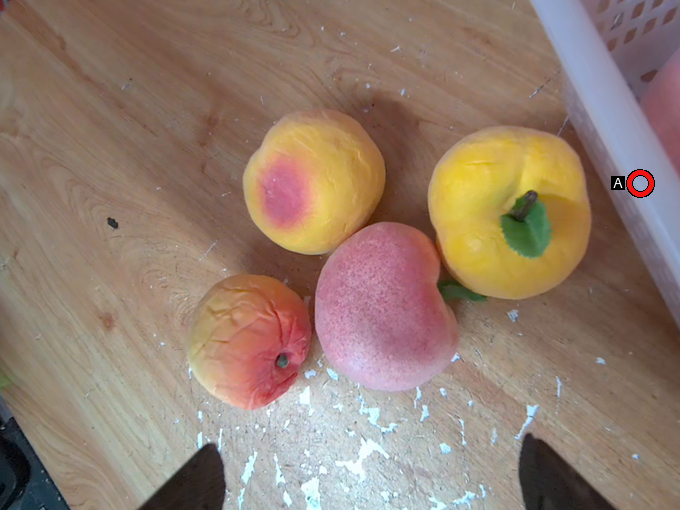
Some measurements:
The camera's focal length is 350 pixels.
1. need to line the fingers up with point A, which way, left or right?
right
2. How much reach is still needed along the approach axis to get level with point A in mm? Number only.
46
